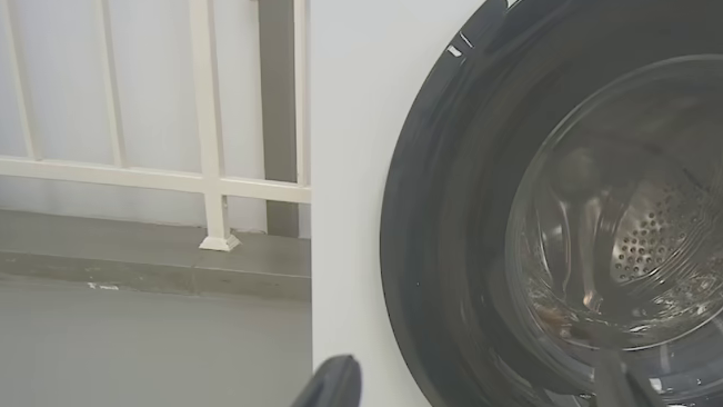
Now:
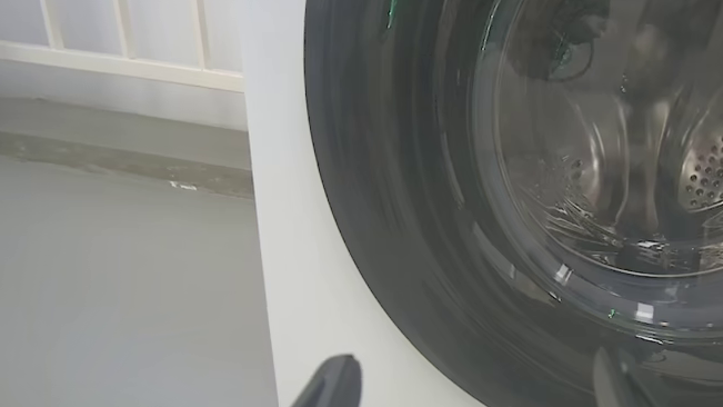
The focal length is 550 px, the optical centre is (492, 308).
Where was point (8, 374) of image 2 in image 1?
out of view
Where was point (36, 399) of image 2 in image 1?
out of view
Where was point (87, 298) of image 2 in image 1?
out of view
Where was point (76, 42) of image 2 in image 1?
out of view
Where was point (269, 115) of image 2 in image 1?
[333, 255]
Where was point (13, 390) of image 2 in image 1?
out of view
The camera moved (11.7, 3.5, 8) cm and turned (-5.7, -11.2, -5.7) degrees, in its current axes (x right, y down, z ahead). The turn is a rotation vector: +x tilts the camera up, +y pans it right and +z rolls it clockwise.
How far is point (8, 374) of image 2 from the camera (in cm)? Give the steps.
Match in image 1: out of view, so can't triangulate
Depth ≈ 74.0 cm
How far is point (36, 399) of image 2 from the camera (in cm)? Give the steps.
Match in image 1: out of view, so can't triangulate
Depth ≈ 70.8 cm
